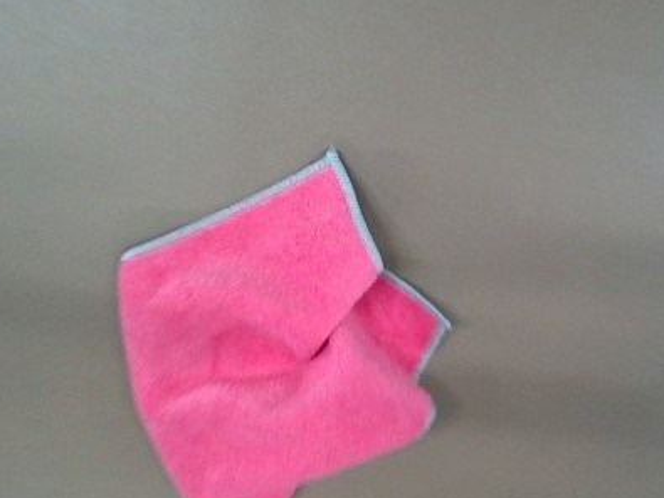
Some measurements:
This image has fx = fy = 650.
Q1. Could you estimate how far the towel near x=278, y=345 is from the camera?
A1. Approx. 39.2 cm.

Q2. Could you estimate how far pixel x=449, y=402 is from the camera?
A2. Approx. 39.8 cm.

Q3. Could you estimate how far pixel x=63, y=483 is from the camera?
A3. Approx. 42.8 cm.

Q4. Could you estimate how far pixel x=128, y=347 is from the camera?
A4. Approx. 39.7 cm.

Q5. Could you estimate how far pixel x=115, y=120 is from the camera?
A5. Approx. 38.5 cm.

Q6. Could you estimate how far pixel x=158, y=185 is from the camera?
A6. Approx. 39.0 cm.

